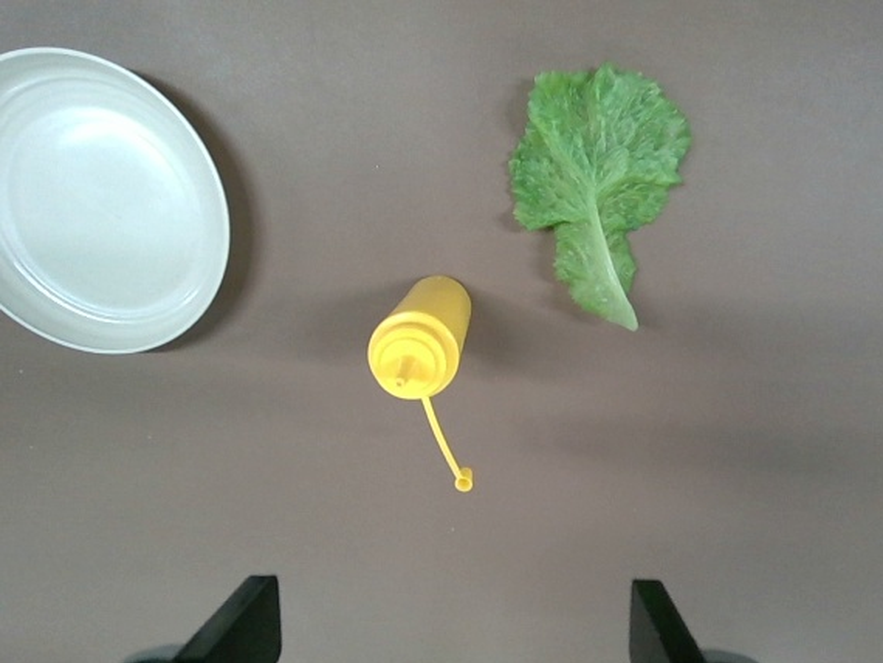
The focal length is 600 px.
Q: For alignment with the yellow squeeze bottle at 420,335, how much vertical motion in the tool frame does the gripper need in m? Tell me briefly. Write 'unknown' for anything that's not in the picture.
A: 0.063 meters up.
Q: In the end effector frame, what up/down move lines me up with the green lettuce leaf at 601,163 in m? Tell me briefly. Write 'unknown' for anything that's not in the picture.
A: Offset is 0.171 meters up.
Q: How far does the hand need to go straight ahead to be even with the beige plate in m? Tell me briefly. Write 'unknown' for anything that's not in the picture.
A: About 0.276 meters, forward only.
